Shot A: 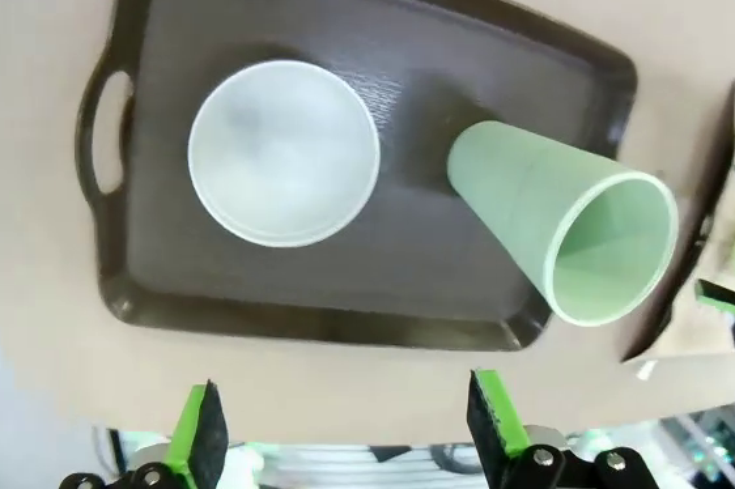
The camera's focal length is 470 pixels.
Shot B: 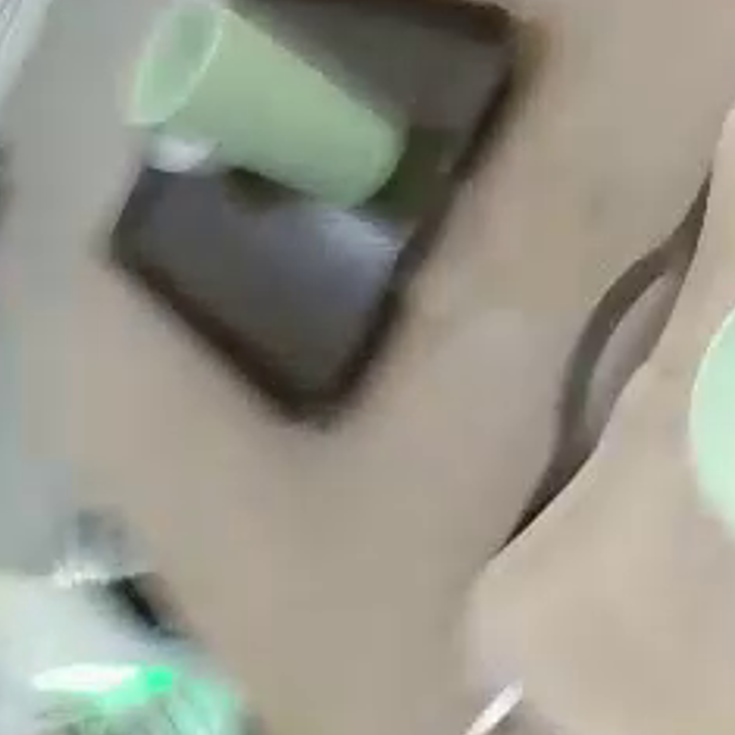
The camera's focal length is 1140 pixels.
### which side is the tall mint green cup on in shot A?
right

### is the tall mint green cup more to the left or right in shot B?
left

